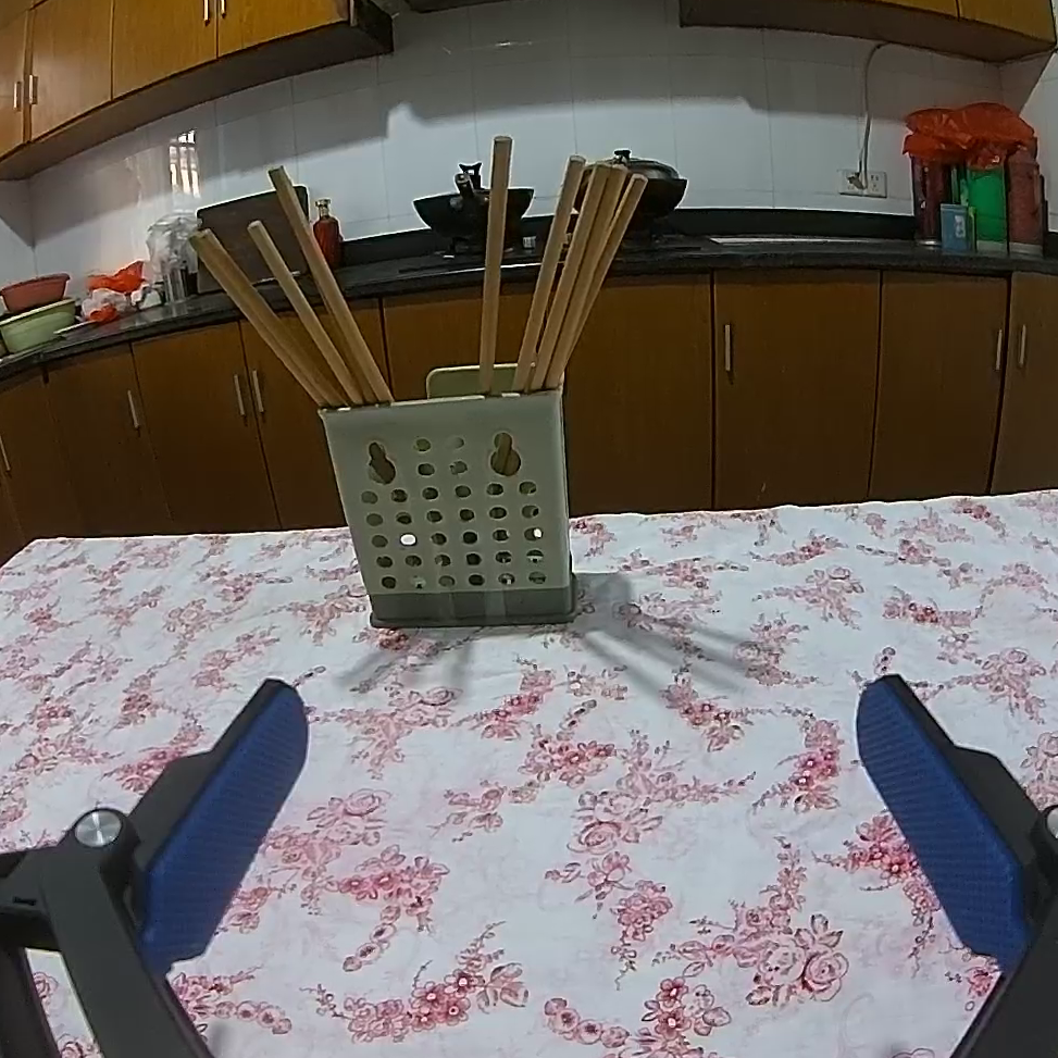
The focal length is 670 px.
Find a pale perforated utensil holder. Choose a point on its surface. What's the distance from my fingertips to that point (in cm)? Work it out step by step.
Where the fingertips would meet: pixel (589, 686), depth ≈ 12.9 cm
Pale perforated utensil holder: pixel (458, 540), depth ≈ 38.3 cm
Ahead = object depth − fingertip depth = 38.3 − 12.9 = 25.4 cm
Right of the fingertips ≈ -7.4 cm
Down from the fingertips ≈ -1.4 cm
Straight-line distance = √(ahead² + right² + down²) = √(25.4² + (-7.4)² + (-1.4)²) = 26.5 cm
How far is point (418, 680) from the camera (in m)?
0.357
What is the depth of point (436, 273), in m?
1.459
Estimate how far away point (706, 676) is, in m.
0.350
